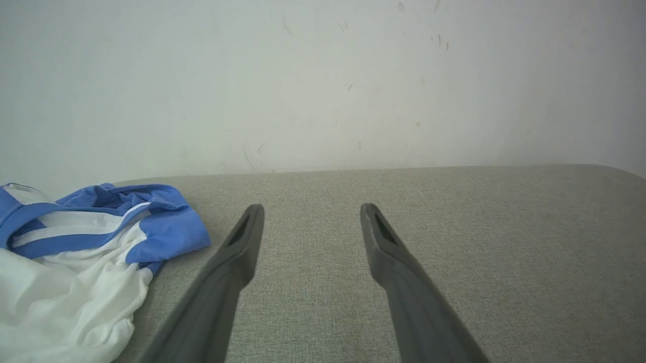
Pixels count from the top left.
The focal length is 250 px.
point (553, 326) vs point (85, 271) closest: point (553, 326)
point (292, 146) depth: 22.7 in
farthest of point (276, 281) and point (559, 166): point (559, 166)
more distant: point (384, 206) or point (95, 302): point (384, 206)
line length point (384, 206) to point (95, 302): 12.7 in
